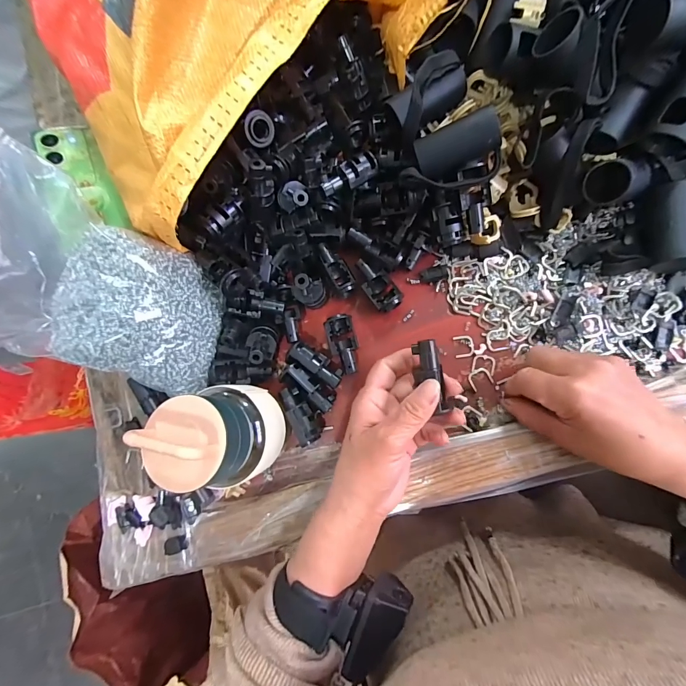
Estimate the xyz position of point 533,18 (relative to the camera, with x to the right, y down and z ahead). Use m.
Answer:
(0.139, -0.238, 0.252)

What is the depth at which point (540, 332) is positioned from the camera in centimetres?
29.5

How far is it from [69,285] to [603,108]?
16.49 inches

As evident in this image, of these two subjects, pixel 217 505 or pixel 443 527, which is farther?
pixel 443 527

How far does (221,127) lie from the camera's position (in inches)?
9.46

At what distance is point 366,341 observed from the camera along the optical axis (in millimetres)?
320

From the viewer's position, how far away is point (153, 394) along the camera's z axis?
0.305 meters

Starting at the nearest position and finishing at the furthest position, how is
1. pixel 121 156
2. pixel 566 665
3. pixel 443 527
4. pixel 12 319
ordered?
pixel 566 665 < pixel 12 319 < pixel 121 156 < pixel 443 527

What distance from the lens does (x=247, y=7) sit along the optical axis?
0.843 ft

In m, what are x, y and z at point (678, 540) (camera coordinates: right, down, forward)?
(0.227, 0.134, 0.232)

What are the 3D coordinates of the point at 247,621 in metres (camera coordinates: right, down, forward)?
(-0.066, 0.193, 0.239)

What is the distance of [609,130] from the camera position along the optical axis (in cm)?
24.9

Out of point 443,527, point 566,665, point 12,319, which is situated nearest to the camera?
point 566,665

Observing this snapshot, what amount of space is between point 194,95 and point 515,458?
36.8 cm

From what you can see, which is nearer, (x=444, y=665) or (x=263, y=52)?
(x=444, y=665)

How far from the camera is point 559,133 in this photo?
0.261 metres

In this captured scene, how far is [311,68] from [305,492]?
39.8 cm

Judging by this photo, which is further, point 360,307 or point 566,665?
point 360,307

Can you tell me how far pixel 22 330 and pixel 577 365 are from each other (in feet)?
1.262

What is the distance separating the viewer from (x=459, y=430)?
29.7cm

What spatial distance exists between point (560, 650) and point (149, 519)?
0.315m

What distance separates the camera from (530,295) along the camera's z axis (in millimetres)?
295

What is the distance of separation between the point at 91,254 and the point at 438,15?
1.027ft
